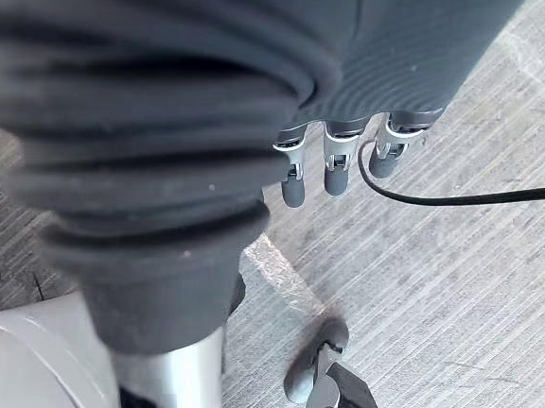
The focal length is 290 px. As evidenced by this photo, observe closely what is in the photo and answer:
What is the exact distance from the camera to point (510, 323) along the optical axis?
2.106ft

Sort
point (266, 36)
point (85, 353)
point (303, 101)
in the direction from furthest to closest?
1. point (85, 353)
2. point (303, 101)
3. point (266, 36)

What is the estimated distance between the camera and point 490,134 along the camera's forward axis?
0.638 metres

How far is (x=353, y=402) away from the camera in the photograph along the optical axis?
315 millimetres

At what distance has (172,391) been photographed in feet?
0.304

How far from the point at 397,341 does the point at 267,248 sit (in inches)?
13.95

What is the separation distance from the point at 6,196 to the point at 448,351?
3.302 ft

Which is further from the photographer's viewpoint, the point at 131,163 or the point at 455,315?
the point at 455,315

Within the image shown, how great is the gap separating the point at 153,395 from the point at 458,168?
27.89 inches

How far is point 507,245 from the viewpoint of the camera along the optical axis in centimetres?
64.1

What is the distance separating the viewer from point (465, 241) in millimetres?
634

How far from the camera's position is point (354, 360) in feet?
2.012

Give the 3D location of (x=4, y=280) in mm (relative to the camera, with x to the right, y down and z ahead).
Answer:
(-560, 160, 559)

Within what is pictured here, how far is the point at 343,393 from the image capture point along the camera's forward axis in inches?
12.83

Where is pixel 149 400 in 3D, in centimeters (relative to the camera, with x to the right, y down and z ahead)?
(-4.4, 7.0, 9.5)

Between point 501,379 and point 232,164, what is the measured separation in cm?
89.1

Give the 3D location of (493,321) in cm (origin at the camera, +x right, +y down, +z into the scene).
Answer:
(49.3, 26.4, 63.9)

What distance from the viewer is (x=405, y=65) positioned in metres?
0.070

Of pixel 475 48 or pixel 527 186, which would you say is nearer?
pixel 475 48

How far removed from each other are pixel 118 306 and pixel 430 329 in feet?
2.394

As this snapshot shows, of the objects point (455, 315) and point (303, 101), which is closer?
point (303, 101)

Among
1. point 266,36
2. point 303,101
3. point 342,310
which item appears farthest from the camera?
point 342,310

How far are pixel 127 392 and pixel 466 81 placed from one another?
77.8cm
